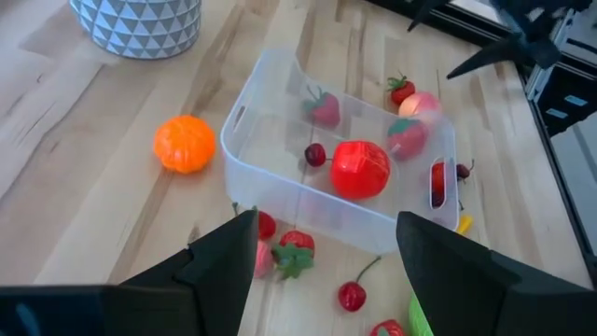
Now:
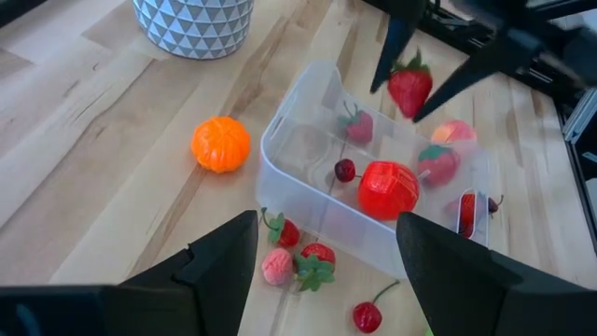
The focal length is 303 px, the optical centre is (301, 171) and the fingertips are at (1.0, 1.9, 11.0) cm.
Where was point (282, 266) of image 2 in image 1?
[262, 258]
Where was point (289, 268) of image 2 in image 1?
[269, 259]
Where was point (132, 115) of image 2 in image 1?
[87, 125]
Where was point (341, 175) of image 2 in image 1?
[312, 160]
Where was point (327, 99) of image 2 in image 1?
[291, 85]
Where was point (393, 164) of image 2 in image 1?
[361, 143]
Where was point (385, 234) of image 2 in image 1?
[363, 215]
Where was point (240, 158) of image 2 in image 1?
[205, 155]
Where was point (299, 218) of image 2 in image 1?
[274, 209]
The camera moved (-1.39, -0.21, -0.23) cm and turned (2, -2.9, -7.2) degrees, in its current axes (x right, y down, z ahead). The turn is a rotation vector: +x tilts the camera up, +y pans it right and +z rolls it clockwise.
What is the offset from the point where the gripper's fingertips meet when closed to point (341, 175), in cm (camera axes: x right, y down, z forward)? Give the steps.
In image 1: (312, 160)
Lens distortion: small
With the camera's turn undone = (312, 160) rotated by (-2, 2.9, 7.2) degrees = (328, 173)
Disparity in x = 328 - 341 = -13 px
Pixels from centre = 328 - 301 = 27 px
Depth = (focal length × move right - pixels from centre × move ahead) / disparity = (303 × (-1.39) - 27 × (-0.23)) / (-13) = (-421.17 - (-6.21)) / (-13) = -414.96 / (-13) = 31.9 cm
Right of the camera = (x - centre x) × depth / focal length = (341 - 301) × 31.9 / 303 = 4.2 cm
Down from the camera = (y - centre y) × depth / focal length = (175 - 171) × 31.9 / 303 = 0.4 cm
From the fingertips = (right, down, depth) - fingertips = (4.2, 0.4, 31.9) - (1.0, 1.9, 11.0) = (3.2, -1.5, 20.9) cm
Between the fingers? no
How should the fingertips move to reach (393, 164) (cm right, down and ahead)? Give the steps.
In image 1: (361, 143)
Lens distortion: small
With the camera's turn undone = (361, 143) rotated by (-2, 2.9, 7.2) degrees = (379, 162)
Disparity in x = 379 - 393 = -14 px
Pixels from centre = 379 - 301 = 78 px
Depth = (focal length × move right - pixels from centre × move ahead) / disparity = (303 × (-1.39) - 78 × (-0.23)) / (-14) = (-421.17 - (-17.94)) / (-14) = -403.23 / (-14) = 28.8 cm
Right of the camera = (x - centre x) × depth / focal length = (393 - 301) × 28.8 / 303 = 8.7 cm
Down from the camera = (y - centre y) × depth / focal length = (164 - 171) × 28.8 / 303 = -0.7 cm
From the fingertips = (right, down, depth) - fingertips = (8.7, -0.7, 28.8) - (1.0, 1.9, 11.0) = (7.7, -2.6, 17.8) cm
Between the fingers? no
